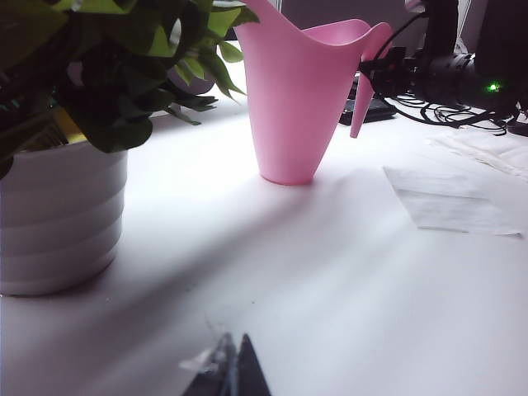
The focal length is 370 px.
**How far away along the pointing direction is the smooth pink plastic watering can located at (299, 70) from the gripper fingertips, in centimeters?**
34.6 centimeters

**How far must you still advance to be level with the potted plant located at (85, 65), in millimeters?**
120 millimeters

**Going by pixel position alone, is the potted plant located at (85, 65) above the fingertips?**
yes

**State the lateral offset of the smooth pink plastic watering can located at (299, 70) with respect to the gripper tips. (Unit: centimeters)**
right 3.6 centimeters

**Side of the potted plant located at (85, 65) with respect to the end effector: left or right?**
left

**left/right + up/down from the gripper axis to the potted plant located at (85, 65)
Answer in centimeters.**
left 7.9 centimeters; up 4.8 centimeters

